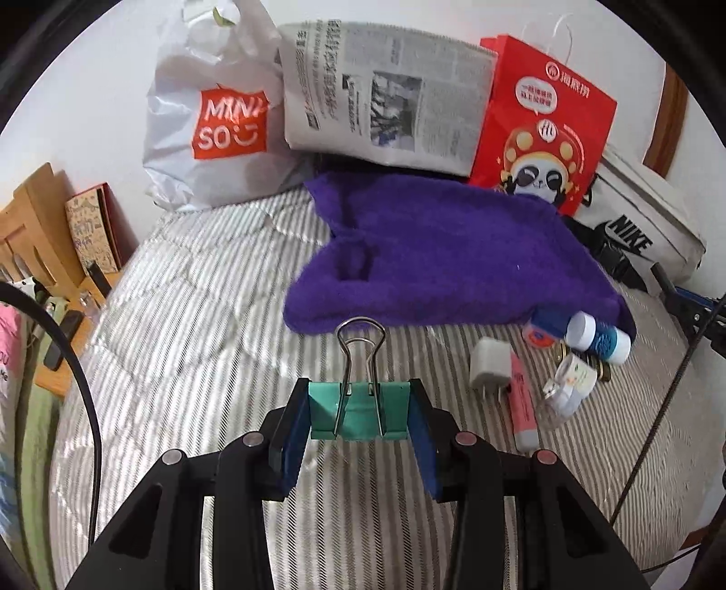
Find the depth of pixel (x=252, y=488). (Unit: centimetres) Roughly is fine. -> approximately 6 centimetres
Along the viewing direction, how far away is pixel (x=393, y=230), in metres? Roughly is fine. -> approximately 0.29 metres
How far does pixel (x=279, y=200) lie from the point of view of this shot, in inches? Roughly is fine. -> approximately 13 inches
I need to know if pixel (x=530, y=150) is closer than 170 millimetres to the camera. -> no
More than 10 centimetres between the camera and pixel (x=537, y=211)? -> yes
